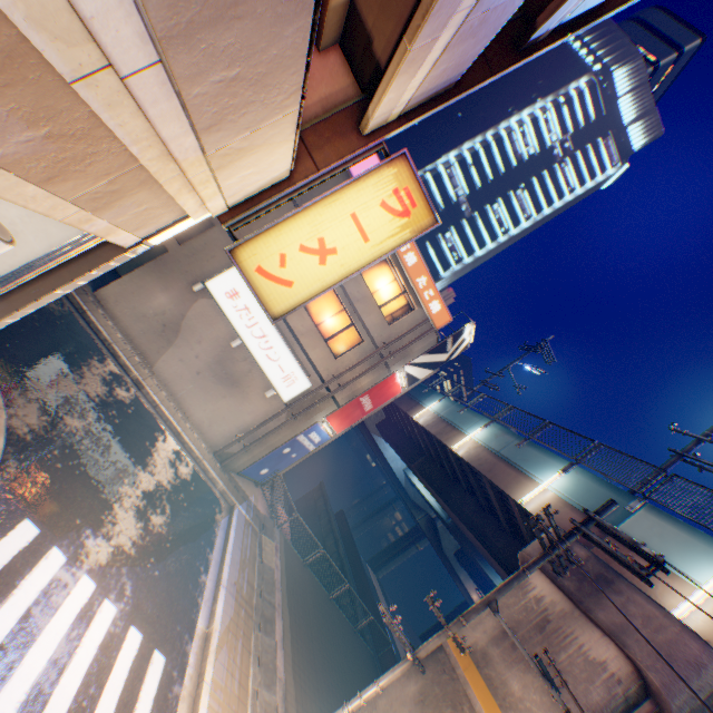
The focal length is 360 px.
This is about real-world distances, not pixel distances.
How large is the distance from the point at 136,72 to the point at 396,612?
133 feet

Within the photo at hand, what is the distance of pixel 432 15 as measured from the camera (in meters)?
3.36

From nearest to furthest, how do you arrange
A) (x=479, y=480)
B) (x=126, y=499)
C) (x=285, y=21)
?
1. (x=285, y=21)
2. (x=126, y=499)
3. (x=479, y=480)

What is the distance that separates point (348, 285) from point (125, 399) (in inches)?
384

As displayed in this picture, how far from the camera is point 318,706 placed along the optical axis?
1109cm

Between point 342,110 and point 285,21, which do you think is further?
point 342,110

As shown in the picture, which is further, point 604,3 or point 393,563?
point 393,563

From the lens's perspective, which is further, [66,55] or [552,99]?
[552,99]

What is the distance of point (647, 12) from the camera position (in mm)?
60625

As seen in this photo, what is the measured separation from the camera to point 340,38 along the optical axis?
5477mm

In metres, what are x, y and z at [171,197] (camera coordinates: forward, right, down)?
(4.48, -2.33, -2.00)

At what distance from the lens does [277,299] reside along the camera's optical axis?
19.0 ft

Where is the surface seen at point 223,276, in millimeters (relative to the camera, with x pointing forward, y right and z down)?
(14805, -5529, -3308)

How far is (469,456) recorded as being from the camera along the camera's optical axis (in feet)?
54.5

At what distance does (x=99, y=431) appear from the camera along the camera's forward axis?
32.1ft

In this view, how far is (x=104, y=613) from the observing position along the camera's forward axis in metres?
6.80

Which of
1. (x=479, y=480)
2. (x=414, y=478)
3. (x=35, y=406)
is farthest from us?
(x=414, y=478)

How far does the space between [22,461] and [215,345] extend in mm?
8653

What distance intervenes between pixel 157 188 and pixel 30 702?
722 cm

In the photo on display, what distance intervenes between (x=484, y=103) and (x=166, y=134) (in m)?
54.9

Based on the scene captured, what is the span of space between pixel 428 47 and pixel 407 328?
13527 millimetres

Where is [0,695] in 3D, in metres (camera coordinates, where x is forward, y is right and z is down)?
(4.76, -4.75, 4.53)

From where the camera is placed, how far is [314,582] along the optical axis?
17.5 m
